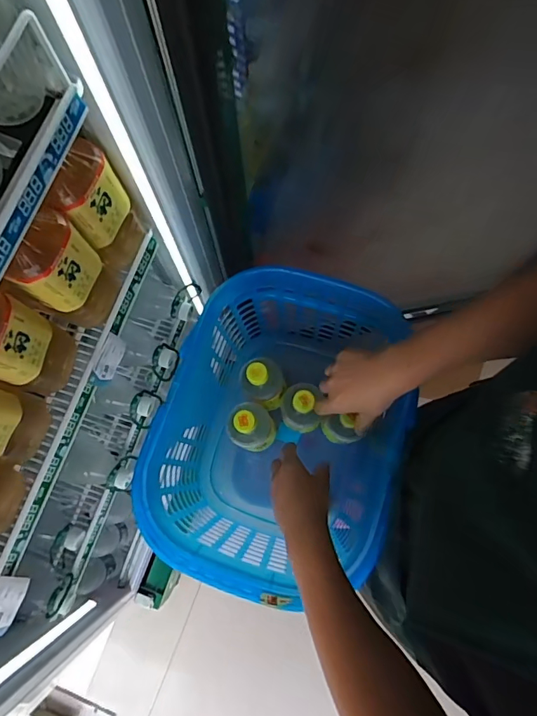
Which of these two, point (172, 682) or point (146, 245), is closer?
point (146, 245)

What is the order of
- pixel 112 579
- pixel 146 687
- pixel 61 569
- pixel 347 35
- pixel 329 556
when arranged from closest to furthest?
pixel 329 556 → pixel 347 35 → pixel 61 569 → pixel 112 579 → pixel 146 687

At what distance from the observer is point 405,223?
2.502ft

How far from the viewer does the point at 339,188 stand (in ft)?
2.378

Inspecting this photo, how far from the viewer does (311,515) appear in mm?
495

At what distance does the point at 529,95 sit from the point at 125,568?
1124 mm

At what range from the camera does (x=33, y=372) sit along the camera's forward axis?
19.06 inches

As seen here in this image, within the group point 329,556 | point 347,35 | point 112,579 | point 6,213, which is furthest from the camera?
point 112,579

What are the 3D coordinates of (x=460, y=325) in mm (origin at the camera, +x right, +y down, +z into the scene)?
(192, -32, 451)

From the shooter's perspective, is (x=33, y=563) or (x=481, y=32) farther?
(x=33, y=563)

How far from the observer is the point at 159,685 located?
4.092 ft

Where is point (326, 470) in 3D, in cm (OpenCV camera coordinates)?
(7.3, 14.2, 56.9)

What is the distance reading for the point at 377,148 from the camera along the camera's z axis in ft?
2.198

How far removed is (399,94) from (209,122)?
304 millimetres

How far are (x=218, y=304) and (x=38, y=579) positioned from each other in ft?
1.732

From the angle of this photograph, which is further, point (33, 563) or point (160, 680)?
point (160, 680)

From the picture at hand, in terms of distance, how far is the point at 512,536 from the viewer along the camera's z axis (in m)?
0.251

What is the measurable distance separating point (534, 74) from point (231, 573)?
70.2 centimetres

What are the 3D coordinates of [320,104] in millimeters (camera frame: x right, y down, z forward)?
(71, -346, 613)

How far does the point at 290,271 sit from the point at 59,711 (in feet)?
4.097

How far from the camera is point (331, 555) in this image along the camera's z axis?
0.466m

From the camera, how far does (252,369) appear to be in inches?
25.13

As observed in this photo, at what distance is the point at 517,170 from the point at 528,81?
137mm
